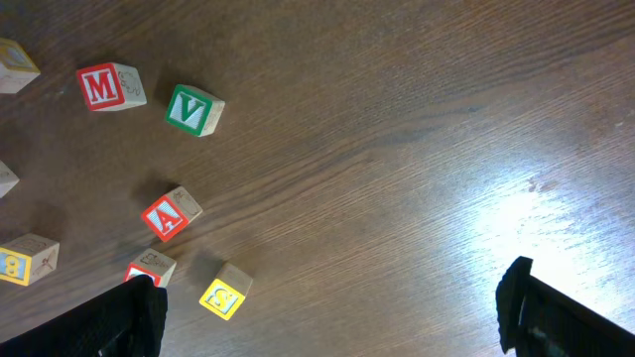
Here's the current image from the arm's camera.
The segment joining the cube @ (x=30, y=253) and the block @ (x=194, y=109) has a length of 20 centimeters.
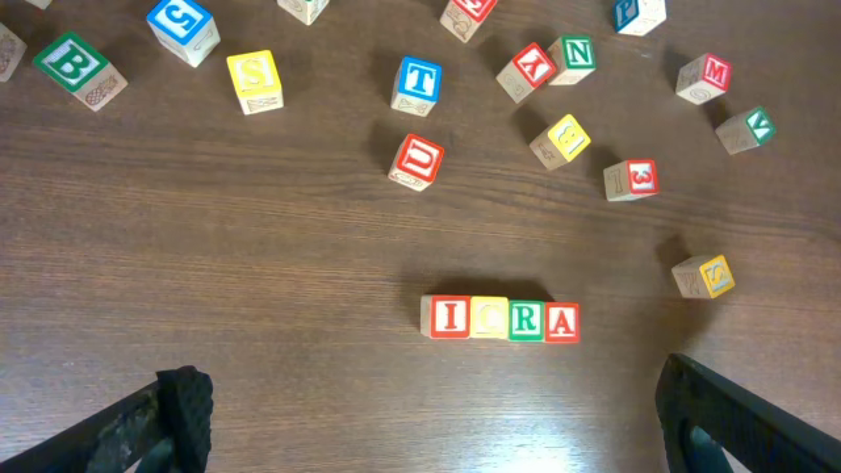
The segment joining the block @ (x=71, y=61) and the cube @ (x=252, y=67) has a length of 11 centimeters.
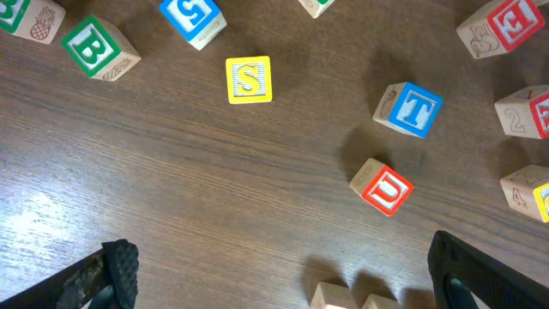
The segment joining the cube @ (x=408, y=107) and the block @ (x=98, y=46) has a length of 22 centimeters.
